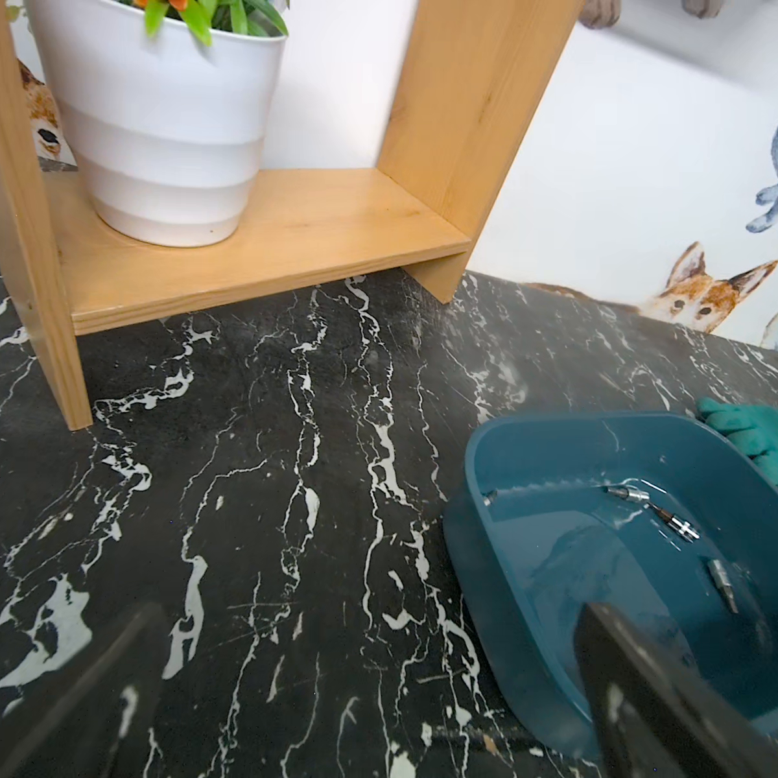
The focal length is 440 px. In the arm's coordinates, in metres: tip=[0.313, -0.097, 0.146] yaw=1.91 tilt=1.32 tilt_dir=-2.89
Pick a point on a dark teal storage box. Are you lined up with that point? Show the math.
Dark teal storage box: at (559, 546)
Going straight down, the gripper lands at: (280, 756)
Gap right in the picture ≈ 0.171 m
Gap up in the picture ≈ 0.111 m
Picture right, in the arm's axes = (cos(yaw), sin(yaw)) = (cos(1.91), sin(1.91)) = (-0.333, 0.943)
Picture up, in the arm's axes = (-sin(yaw), cos(yaw)) = (-0.943, -0.333)
Move = gap right * picture right + gap up * picture up = 0.171 * (-0.333, 0.943) + 0.111 * (-0.943, -0.333) = (-0.162, 0.124) m
Target = tip + move = (0.313, -0.097) + (-0.162, 0.124) = (0.151, 0.027) m
Distance to move = sqrt((-0.162)^2 + 0.124^2) = 0.204 m
Lined up (within 0.02 m)? 0.204 >= 0.02, so no
